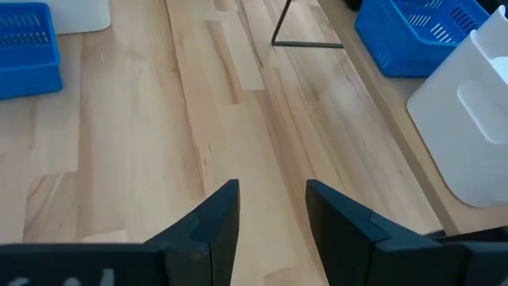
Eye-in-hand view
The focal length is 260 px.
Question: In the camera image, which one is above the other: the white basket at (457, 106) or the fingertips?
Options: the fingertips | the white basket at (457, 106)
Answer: the white basket at (457, 106)

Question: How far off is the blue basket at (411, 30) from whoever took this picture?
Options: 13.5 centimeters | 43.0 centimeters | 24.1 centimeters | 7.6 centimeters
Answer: 24.1 centimeters

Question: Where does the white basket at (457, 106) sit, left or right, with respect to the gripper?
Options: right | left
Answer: right

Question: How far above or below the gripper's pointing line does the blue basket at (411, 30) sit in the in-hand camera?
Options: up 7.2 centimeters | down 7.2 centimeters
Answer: up 7.2 centimeters

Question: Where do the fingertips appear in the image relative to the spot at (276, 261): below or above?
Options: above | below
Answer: above

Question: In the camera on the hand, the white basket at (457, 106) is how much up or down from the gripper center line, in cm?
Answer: up 1.3 centimeters

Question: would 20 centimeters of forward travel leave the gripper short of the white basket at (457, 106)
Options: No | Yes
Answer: No

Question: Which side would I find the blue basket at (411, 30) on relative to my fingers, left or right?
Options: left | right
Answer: right

